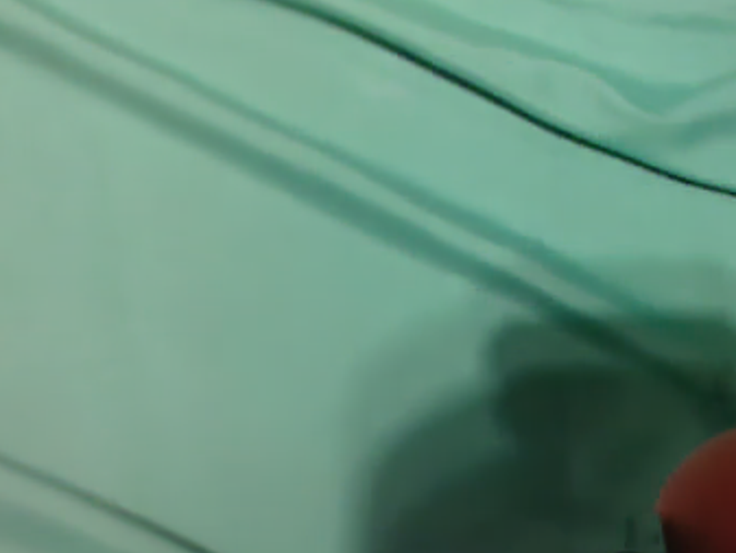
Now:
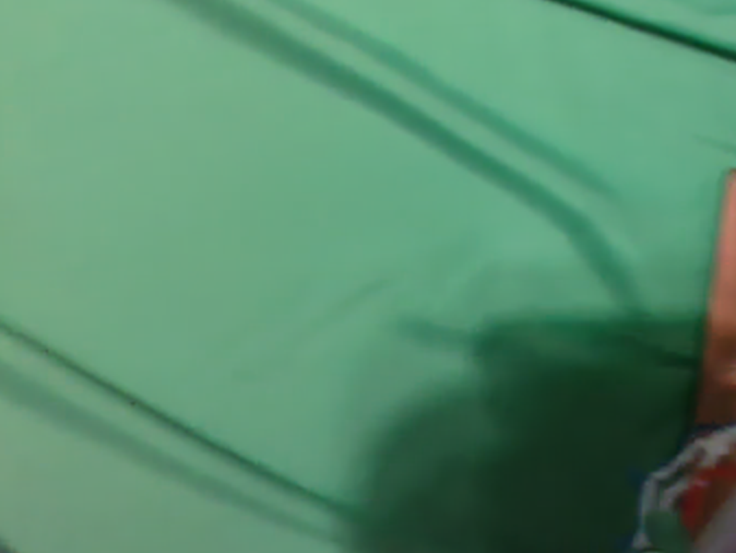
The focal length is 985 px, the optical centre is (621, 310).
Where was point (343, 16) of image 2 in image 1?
[496, 212]
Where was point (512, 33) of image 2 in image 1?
[654, 218]
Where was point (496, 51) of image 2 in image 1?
[640, 235]
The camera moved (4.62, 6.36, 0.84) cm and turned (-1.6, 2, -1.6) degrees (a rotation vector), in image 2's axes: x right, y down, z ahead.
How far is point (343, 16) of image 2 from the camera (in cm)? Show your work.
Same point in image 1: (496, 212)
Lens distortion: small
Without the rotation = (496, 212) rotated by (1.6, -2, 1.6) degrees = (464, 180)
Shift in y = 180 - 16 = 164 px
Pixels from centre = 180 - 310 = -130 px
Depth = (focal length * move down - pixels from centre * move ahead) / shift = (985 * 6.36 - (-130) * 0.84) / 164 = (6264.6 - (-109.2)) / 164 = 6373.8 / 164 = 38.9 cm
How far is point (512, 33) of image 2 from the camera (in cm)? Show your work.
Same point in image 1: (654, 218)
Lens distortion: small
Without the rotation = (654, 218) rotated by (1.6, -2, 1.6) degrees = (623, 191)
Shift in y = 191 - 33 = 158 px
Pixels from centre = 191 - 310 = -119 px
Depth = (focal length * move down - pixels from centre * move ahead) / shift = (985 * 6.36 - (-119) * 0.84) / 158 = (6264.6 - (-99.96)) / 158 = 6364.56 / 158 = 40.3 cm
